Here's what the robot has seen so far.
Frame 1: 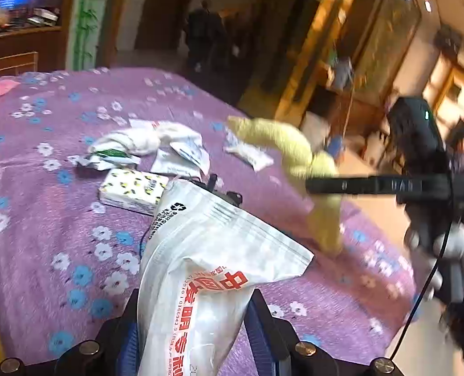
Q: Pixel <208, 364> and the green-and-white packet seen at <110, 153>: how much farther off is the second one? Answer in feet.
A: approximately 0.7 feet
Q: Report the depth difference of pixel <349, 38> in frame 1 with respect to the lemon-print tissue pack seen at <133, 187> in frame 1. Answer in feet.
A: approximately 7.3 feet
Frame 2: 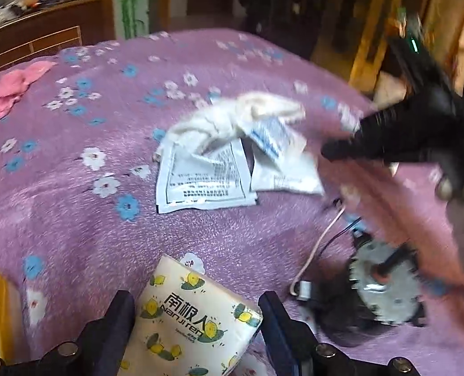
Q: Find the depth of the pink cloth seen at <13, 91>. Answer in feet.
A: approximately 1.0 feet
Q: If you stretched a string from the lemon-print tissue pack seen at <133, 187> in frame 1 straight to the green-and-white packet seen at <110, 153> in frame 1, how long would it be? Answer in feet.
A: approximately 0.2 feet
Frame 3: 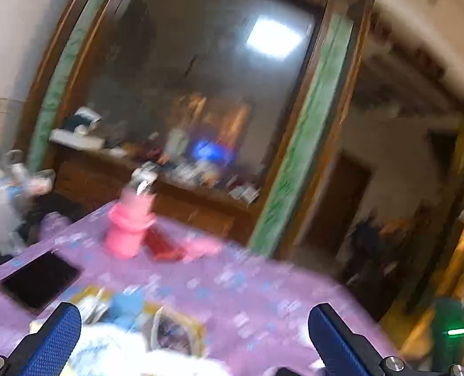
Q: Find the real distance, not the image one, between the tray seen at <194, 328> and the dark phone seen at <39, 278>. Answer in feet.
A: approximately 0.8 feet
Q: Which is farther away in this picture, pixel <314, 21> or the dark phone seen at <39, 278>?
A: pixel <314, 21>
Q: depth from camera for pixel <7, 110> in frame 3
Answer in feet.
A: approximately 4.2 feet
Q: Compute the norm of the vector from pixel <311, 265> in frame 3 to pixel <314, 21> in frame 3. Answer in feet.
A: approximately 11.4 feet
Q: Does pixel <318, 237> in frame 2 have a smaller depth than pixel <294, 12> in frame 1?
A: yes
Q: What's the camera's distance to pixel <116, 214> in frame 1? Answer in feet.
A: approximately 0.9 feet
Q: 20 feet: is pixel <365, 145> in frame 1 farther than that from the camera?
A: no
